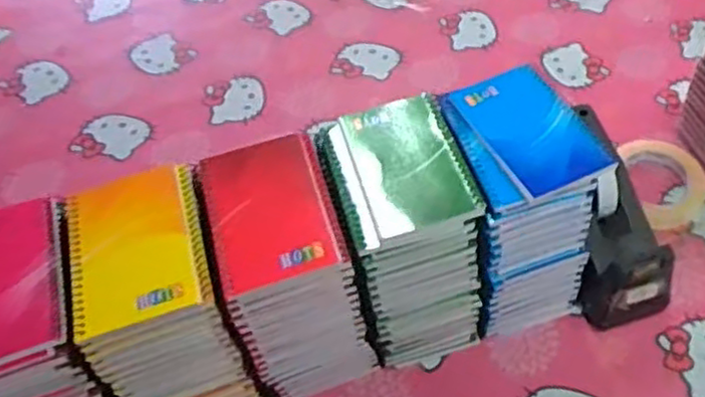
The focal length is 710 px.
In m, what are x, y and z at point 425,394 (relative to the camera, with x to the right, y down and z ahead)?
(0.066, 0.174, 0.647)

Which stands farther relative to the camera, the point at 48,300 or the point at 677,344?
the point at 677,344

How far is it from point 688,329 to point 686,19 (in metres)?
0.462

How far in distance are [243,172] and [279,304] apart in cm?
11.2

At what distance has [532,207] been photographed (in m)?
0.539

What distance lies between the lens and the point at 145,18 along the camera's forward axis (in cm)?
101.9

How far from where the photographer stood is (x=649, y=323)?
65.3 centimetres

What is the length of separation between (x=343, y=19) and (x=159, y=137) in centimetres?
29.8

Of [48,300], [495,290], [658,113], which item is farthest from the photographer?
[658,113]

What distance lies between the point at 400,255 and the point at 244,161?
14.7cm

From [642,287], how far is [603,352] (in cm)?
7.3

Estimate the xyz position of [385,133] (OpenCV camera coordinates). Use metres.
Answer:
(0.028, -0.055, 0.594)

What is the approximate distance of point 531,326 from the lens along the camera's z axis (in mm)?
669

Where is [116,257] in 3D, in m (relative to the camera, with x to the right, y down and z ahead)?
(-0.165, 0.041, 0.535)

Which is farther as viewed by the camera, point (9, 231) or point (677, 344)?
point (677, 344)

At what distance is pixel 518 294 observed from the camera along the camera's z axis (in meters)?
0.619

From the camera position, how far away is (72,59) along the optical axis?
0.984m

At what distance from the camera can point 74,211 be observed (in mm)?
569

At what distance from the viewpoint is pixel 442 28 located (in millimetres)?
946

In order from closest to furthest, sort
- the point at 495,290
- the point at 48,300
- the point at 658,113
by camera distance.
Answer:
1. the point at 48,300
2. the point at 495,290
3. the point at 658,113

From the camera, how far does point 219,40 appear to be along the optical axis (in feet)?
3.220

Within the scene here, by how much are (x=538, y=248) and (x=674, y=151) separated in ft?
0.944

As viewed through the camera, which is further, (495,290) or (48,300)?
(495,290)
